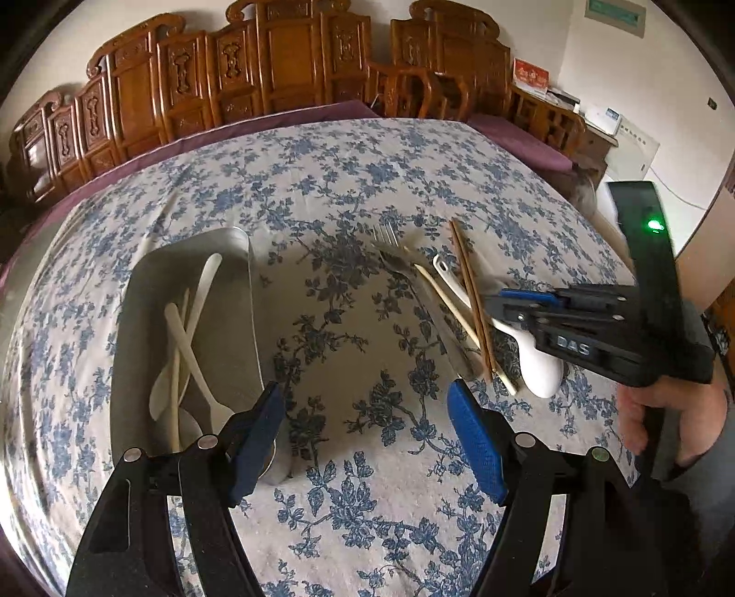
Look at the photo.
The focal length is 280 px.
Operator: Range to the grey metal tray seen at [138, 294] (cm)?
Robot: 19.1 cm.
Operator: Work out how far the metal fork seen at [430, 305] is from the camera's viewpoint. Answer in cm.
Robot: 25.5 cm.
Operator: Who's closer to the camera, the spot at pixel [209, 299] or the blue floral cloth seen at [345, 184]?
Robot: The spot at pixel [209, 299].
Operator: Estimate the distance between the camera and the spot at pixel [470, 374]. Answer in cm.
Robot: 21.7 cm.
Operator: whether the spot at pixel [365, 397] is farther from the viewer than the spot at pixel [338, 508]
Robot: Yes.
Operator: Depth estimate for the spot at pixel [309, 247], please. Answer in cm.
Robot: 28.8 cm.
